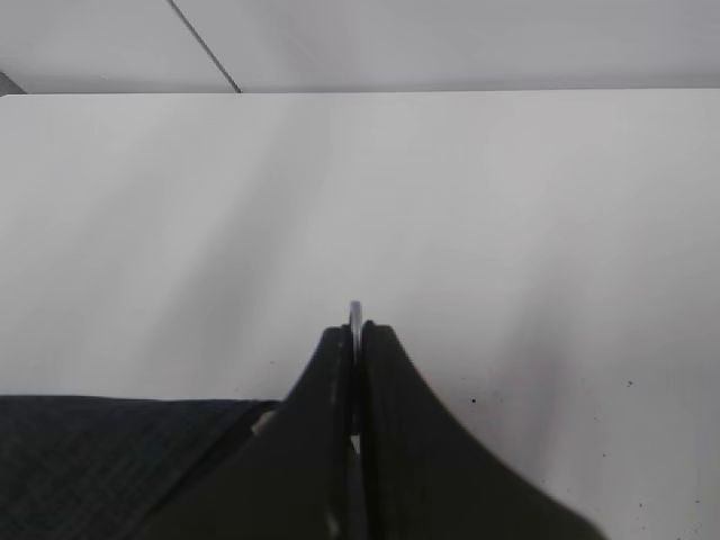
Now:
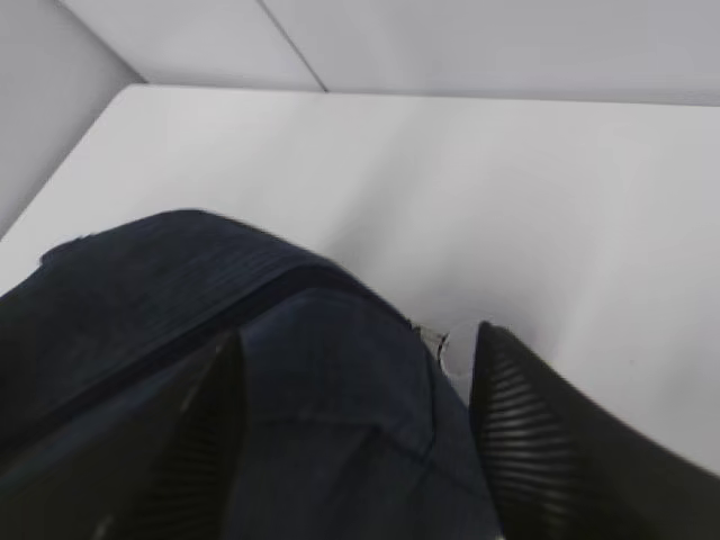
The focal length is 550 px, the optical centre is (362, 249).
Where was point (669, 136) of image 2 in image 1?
[624, 126]
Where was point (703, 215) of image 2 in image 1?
[678, 209]
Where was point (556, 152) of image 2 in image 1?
[501, 154]
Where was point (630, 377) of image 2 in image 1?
[634, 408]
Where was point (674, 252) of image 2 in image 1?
[654, 253]
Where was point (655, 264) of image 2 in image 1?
[636, 270]
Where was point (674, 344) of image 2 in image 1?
[678, 362]
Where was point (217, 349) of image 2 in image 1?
on the gripper
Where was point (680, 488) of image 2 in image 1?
on the gripper
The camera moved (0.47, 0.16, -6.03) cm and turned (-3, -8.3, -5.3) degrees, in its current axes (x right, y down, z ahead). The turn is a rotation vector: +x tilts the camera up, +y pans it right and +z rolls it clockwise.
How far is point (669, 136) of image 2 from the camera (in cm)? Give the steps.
Match in image 1: (624, 126)
Lens distortion: small
Without the rotation = (624, 126) rotated by (3, 8.3, 5.3) degrees = (747, 114)
Shift in x = 747 - 669 = 78 px
Pixels from centre = 747 - 362 = 385 px
Depth = (focal length × move right - pixels from centre × move ahead) / shift = (550 × 0.47 - 385 × (-6.03)) / 78 = (258.5 - (-2321.55)) / 78 = 2580.05 / 78 = 33.1 cm
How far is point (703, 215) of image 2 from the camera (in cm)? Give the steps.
Match in image 1: (678, 209)
Lens distortion: small
Without the rotation = (678, 209) rotated by (3, 8.3, 5.3) degrees = (800, 211)
Shift in x = 800 - 703 = 97 px
Pixels from centre = 800 - 362 = 438 px
Depth = (focal length × move right - pixels from centre × move ahead) / shift = (550 × 0.47 - 438 × (-6.03)) / 97 = (258.5 - (-2641.14)) / 97 = 2899.64 / 97 = 29.9 cm
